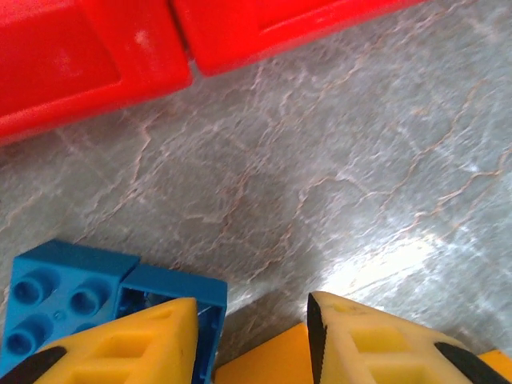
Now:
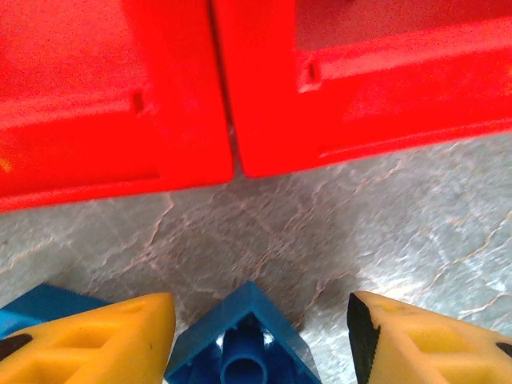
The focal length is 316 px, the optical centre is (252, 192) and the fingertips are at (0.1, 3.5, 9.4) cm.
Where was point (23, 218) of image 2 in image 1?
[11, 175]
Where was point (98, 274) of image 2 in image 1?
[92, 217]
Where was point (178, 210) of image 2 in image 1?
[155, 144]
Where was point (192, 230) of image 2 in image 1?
[172, 160]
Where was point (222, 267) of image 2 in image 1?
[207, 191]
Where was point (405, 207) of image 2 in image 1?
[370, 105]
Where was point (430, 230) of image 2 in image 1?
[397, 124]
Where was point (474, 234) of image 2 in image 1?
[440, 120]
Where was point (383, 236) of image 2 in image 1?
[354, 136]
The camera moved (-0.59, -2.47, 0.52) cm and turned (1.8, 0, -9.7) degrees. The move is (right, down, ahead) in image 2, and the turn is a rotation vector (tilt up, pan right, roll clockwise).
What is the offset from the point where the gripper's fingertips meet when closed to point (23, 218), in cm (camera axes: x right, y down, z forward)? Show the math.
Same point in image 1: (11, 175)
Lens distortion: small
With the camera's turn undone = (11, 175) rotated by (-1.8, 0, 9.7) degrees = (17, 145)
Disparity in y = 145 - 218 = -73 px
Pixels from centre = 145 - 192 = -47 px
Depth = (focal length * move down - pixels from centre * move ahead) / disparity = (316 * (-2.47) - (-47) * 0.52) / (-73) = (-780.52 - (-24.44)) / (-73) = -756.08 / (-73) = 10.4 cm
Right of the camera = (x - centre x) * depth / focal length = (23 - 252) * 10.4 / 316 = -7.5 cm
Down from the camera = (y - centre y) * depth / focal length = (218 - 192) * 10.4 / 316 = 0.9 cm
From the fingertips = (right, down, depth) - fingertips = (-7.5, 0.9, 10.4) - (0.1, 3.5, 9.4) = (-7.6, -2.6, 1.0) cm
Between the fingers? no
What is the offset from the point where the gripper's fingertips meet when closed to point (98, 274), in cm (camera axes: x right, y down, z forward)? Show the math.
Same point in image 1: (92, 217)
Lens distortion: small
With the camera's turn undone = (92, 217) rotated by (-1.8, 0, 9.7) degrees = (89, 200)
Disparity in y = 200 - 274 = -74 px
Pixels from centre = 200 - 192 = 8 px
Depth = (focal length * move down - pixels from centre * move ahead) / disparity = (316 * (-2.47) - 8 * 0.52) / (-74) = (-780.52 - 4.16) / (-74) = -784.68 / (-74) = 10.6 cm
Right of the camera = (x - centre x) * depth / focal length = (98 - 252) * 10.6 / 316 = -5.2 cm
Down from the camera = (y - centre y) * depth / focal length = (274 - 192) * 10.6 / 316 = 2.8 cm
From the fingertips = (right, down, depth) - fingertips = (-5.2, 2.8, 10.6) - (0.1, 3.5, 9.4) = (-5.3, -0.7, 1.2) cm
Between the fingers? no
